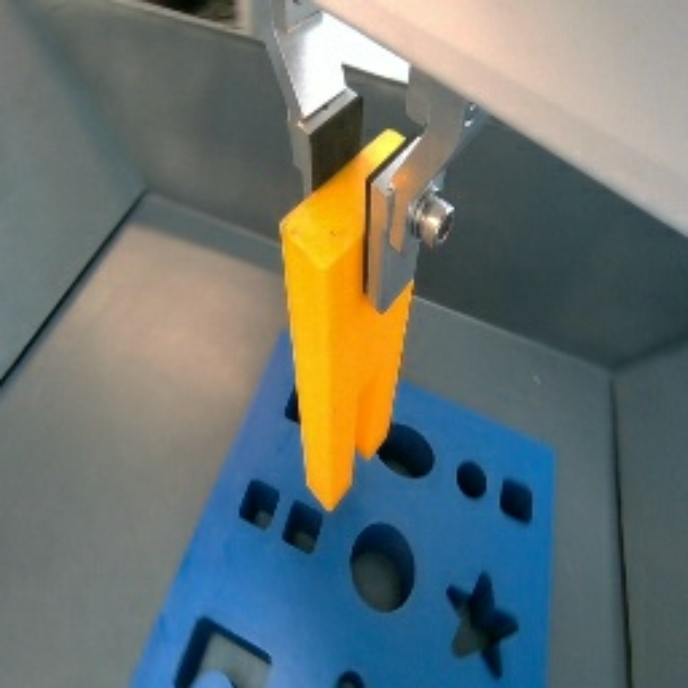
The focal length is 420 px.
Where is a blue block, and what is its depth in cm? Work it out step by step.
Location: (458, 544)
Endpoints: (207, 510), (545, 641)
Size in the image = √((545 − 207)² + (641 − 510)²) = 362 px
True size ≈ 22.8 cm
Distance = focal length × true size / size in the image = 420 × 22.8 / 362 = 26.5 cm
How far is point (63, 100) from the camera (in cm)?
43.4
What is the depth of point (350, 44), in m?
0.410
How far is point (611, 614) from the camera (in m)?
0.317
